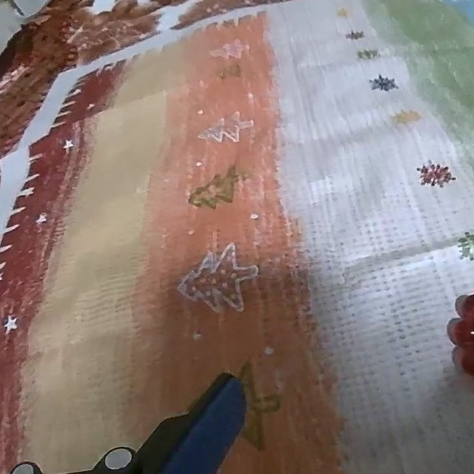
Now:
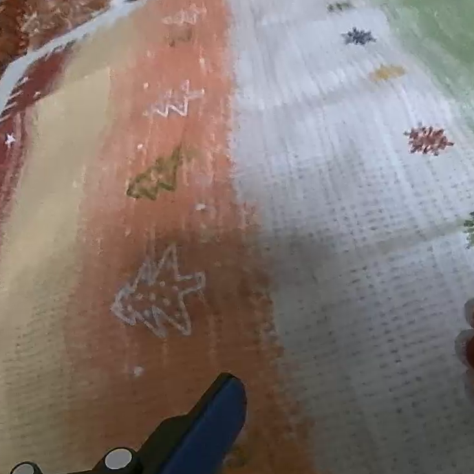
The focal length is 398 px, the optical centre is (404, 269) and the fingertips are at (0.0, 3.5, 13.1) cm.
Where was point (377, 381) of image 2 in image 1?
[386, 352]
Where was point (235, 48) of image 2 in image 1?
[279, 86]
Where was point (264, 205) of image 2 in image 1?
[305, 219]
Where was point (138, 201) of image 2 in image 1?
[199, 208]
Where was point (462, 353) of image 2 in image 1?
[451, 334]
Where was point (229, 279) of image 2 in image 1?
[277, 272]
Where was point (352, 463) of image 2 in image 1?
[364, 412]
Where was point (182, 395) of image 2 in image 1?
[235, 356]
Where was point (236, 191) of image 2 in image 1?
[283, 207]
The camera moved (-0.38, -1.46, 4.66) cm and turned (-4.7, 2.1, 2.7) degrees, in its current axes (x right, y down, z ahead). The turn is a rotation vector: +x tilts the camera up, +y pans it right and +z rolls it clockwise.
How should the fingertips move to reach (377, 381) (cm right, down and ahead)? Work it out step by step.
In image 1: (386, 352)
Lens distortion: small
With the camera's turn undone = (386, 352) rotated by (4.7, -2.1, -2.7) degrees = (375, 320)
Parallax in y = 320 − 381 = -61 px
Pixels from centre = 320 − 269 = 51 px
Depth = (focal length × move down − pixels from centre × move ahead) ÷ parallax = (398 × (-1.46) − 51 × 4.66) ÷ (-61) = (-581.08 − 237.66) ÷ (-61) = -818.74 ÷ (-61) = 13.4 cm
Right of the camera = (x − centre x) × depth ÷ focal length = (377 − 404) × 13.4 ÷ 398 = -0.9 cm
Down from the camera = (y − centre y) × depth ÷ focal length = (381 − 269) × 13.4 ÷ 398 = 3.8 cm
Offset = (right, down, depth) − fingertips = (-0.9, 3.8, 13.4) − (0.0, 3.5, 13.1) = (-0.9, 0.3, 0.3) cm
Would the fingertips close on that exact spot? yes
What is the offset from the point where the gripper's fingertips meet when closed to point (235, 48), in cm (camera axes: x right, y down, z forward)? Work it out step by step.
In image 1: (279, 86)
Lens distortion: too large to triangulate
Depth ≈ 22.7 cm
Right of the camera ≈ -11.7 cm
Down from the camera ≈ -15.3 cm
Offset = (right, down, depth) − fingertips = (-11.7, -15.3, 22.7) − (0.0, 3.5, 13.1) = (-11.7, -18.8, 9.6) cm
Would the fingertips close on that exact spot? no
